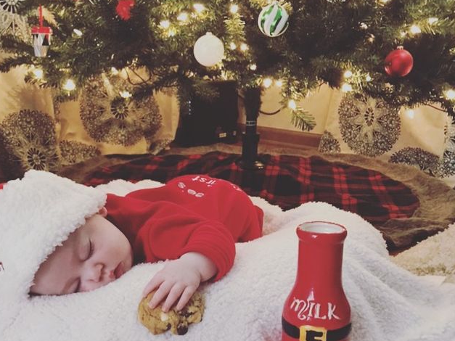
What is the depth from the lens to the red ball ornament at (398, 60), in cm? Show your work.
Opposite edges: (399, 46), (399, 77)
True size across the view ≈ 7.9 cm
Apparent size = 77 - 46 = 31 px
Focal length ≈ 540 px
Depth = focal length * true size / apparent size = 540 * 7.9 / 31 = 137.6 cm
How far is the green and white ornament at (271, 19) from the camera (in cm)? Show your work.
Opposite edges: (274, 1), (274, 38)
True size across the view ≈ 8.8 cm
Apparent size = 38 - 1 = 37 px
Depth = focal length * true size / apparent size = 540 * 8.8 / 37 = 128.4 cm
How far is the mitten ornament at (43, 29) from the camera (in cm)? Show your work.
Opposite edges: (40, 6), (40, 58)
True size across the view ≈ 15.4 cm
Apparent size = 58 - 6 = 52 px
Depth = focal length * true size / apparent size = 540 * 15.4 / 52 = 159.9 cm
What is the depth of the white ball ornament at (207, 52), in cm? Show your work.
Opposite edges: (209, 32), (209, 67)
True size across the view ≈ 9.1 cm
Apparent size = 67 - 32 = 35 px
Depth = focal length * true size / apparent size = 540 * 9.1 / 35 = 140.4 cm
